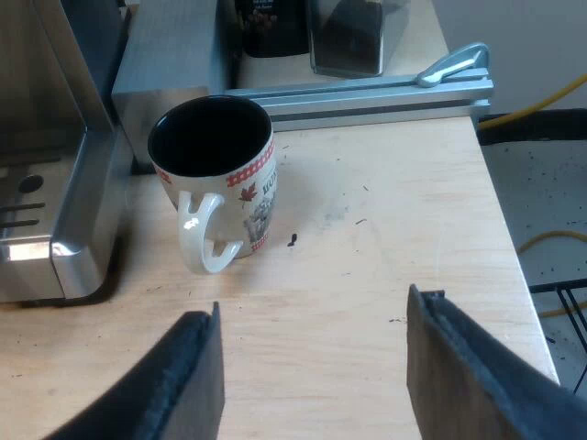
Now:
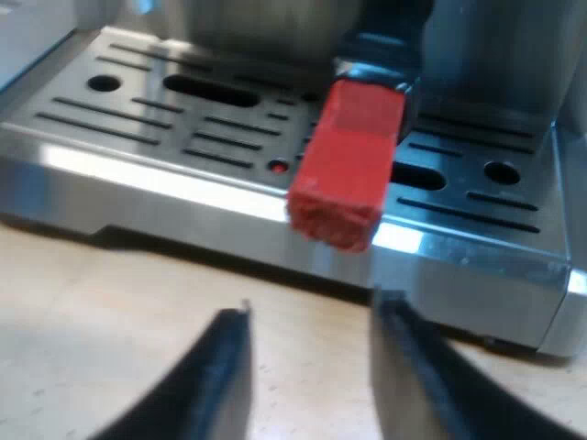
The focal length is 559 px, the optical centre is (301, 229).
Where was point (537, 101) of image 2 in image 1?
[65, 118]
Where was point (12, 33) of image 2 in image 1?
out of view
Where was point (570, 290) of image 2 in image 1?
[53, 255]
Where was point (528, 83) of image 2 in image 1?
[50, 109]
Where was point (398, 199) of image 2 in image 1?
out of view
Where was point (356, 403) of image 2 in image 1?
out of view
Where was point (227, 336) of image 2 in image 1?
on the gripper
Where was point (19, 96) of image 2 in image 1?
out of view
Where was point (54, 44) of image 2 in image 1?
out of view
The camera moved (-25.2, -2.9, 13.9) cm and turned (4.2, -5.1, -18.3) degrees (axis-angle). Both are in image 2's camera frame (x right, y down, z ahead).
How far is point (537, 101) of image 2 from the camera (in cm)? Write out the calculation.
Same point in image 1: (65, 118)
Lens distortion: small
Without the rotation = (65, 118) rotated by (-4.2, 5.1, 18.3) degrees = (162, 105)
Disparity in x = 162 - 537 = -375 px
Pixels from centre = 162 - 301 = -139 px
Depth = (focal length · move right - pixels from centre · move ahead) / disparity = (559 · (-25.2) - (-139) · 13.9) / (-375) = (-14086.8 - (-1932.1)) / (-375) = -12154.7 / (-375) = 32.4 cm
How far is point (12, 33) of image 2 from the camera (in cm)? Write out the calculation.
Same point in image 1: out of view, so can't triangulate
Depth ≈ 35.7 cm
